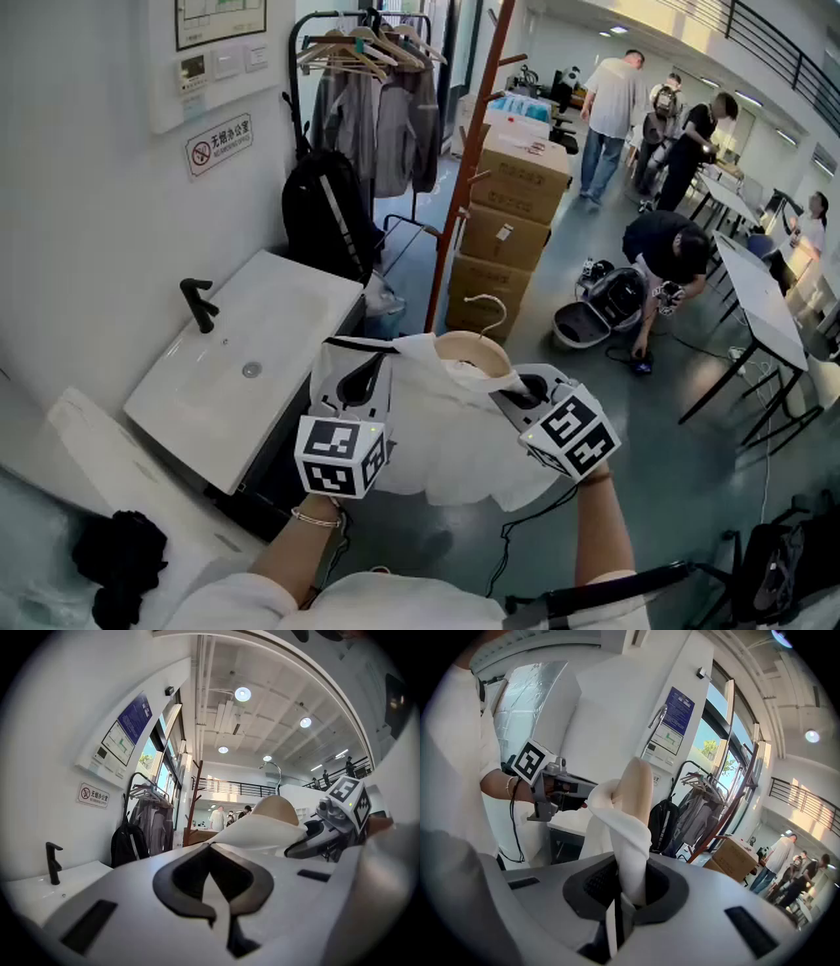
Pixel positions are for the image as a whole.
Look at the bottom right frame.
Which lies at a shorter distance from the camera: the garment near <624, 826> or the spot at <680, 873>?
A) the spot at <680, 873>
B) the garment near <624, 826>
A
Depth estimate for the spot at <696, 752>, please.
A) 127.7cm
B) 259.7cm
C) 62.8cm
A
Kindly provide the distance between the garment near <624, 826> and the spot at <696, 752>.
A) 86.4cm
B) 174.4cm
B
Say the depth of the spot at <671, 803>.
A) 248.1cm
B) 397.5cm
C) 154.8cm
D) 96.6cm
D
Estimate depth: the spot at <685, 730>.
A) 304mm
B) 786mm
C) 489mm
B
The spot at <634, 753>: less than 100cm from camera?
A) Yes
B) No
A
